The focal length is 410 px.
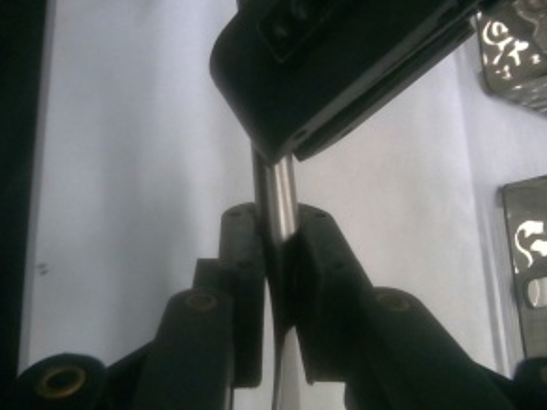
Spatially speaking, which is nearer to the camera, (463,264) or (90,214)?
(90,214)

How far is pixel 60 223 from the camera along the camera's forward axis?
109 mm

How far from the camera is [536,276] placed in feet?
0.766

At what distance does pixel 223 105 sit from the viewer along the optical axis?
148mm

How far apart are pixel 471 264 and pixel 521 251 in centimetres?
3.8

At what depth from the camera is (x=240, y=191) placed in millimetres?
146

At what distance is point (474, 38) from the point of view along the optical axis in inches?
10.72

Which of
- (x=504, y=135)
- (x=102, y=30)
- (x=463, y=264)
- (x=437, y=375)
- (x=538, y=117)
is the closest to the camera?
(x=437, y=375)

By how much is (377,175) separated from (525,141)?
0.519 ft

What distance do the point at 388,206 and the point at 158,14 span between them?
0.127m

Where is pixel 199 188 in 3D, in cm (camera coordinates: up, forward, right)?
(0.6, 13.6, -2.5)

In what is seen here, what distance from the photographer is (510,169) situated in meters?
0.271

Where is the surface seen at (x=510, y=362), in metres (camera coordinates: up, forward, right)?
(-0.086, 0.232, 0.128)

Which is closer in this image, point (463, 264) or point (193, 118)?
point (193, 118)

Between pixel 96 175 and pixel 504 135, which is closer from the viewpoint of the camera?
pixel 96 175

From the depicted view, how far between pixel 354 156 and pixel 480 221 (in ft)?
0.329

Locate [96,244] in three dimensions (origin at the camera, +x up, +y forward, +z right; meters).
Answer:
(-0.011, 0.113, -0.051)

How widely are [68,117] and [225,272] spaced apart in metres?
0.076

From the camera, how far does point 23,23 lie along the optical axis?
120 mm

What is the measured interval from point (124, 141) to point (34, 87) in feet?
0.098

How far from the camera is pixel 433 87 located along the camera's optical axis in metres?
0.234

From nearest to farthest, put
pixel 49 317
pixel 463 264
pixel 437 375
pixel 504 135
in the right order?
pixel 437 375, pixel 49 317, pixel 463 264, pixel 504 135

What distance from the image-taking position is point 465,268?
0.726 feet
